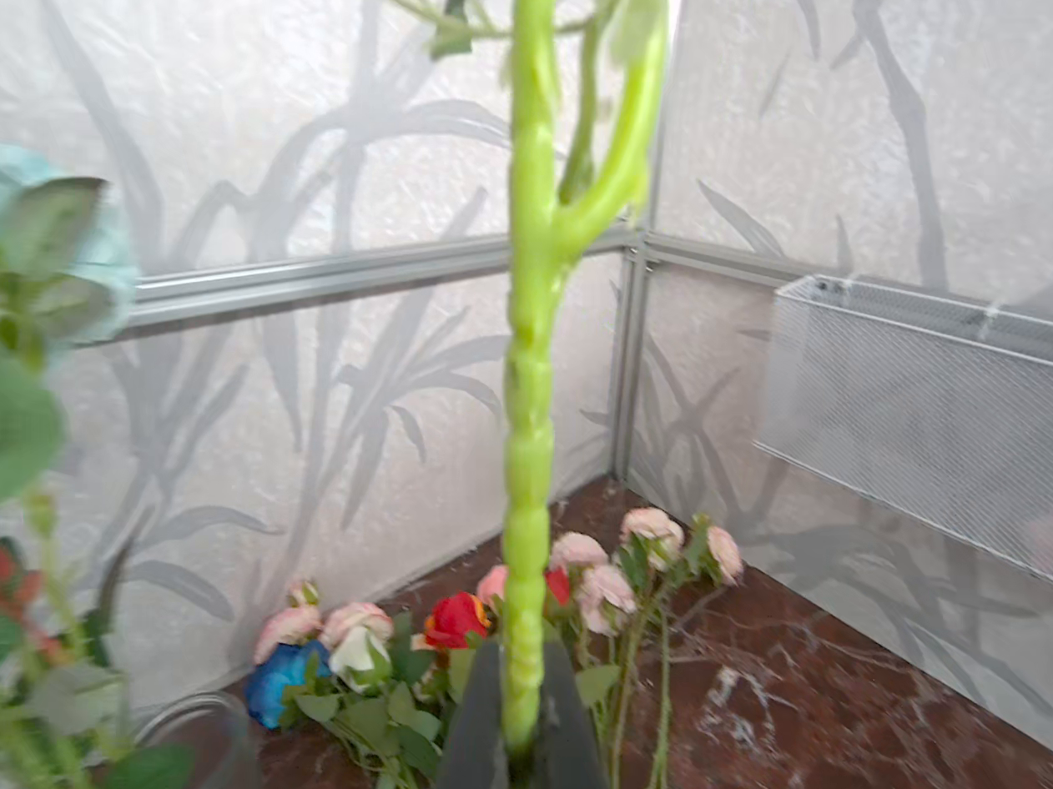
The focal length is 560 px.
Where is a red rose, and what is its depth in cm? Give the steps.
Pixel: (454, 620)
Endpoints: (425, 635), (484, 610)
Apparent span = √((484 − 425)² + (635 − 610)²) = 64 px
Actual span ≈ 6.1 cm
Distance from the camera = focal length × actual span ÷ apparent span = 560 × 6.1 ÷ 64 = 53.4 cm
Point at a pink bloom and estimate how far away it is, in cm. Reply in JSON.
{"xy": [292, 628], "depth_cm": 57.6}
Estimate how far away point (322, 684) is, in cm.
53.5
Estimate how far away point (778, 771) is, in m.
0.520
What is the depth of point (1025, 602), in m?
0.583
